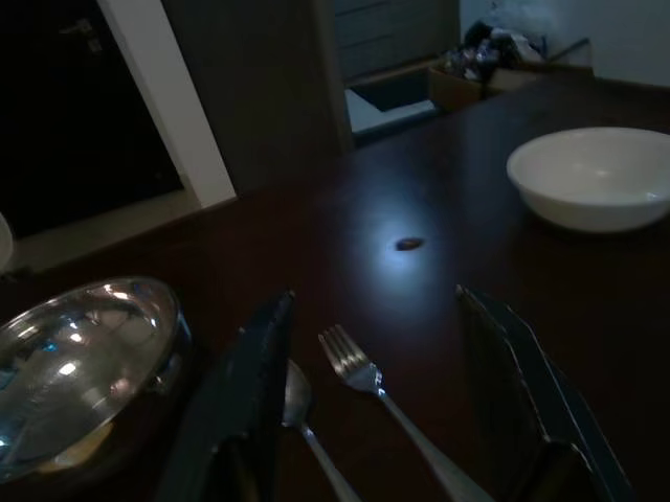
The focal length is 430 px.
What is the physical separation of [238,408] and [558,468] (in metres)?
0.051

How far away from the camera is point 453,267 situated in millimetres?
390

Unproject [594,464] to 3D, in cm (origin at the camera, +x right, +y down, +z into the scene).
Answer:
(3.8, 3.2, 6.3)

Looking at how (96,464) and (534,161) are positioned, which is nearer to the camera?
(96,464)

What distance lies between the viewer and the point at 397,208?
495 mm

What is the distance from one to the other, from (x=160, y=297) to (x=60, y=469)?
0.128m

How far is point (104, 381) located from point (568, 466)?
0.314 meters

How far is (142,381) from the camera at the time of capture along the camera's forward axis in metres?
0.267

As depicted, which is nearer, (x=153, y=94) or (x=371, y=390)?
(x=371, y=390)

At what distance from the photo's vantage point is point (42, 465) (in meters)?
0.228

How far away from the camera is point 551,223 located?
0.387m

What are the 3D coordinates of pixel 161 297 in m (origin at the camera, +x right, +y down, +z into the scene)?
(-0.136, 0.036, 0.328)

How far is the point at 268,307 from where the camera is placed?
101 millimetres

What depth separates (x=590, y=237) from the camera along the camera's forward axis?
369 millimetres

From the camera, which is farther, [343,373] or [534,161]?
[534,161]

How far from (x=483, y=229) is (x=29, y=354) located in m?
0.399

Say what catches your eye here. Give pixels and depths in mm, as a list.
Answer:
- fork (366,382): 301 mm
- steel bowl (73,367): 310 mm

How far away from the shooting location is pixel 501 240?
1.318ft
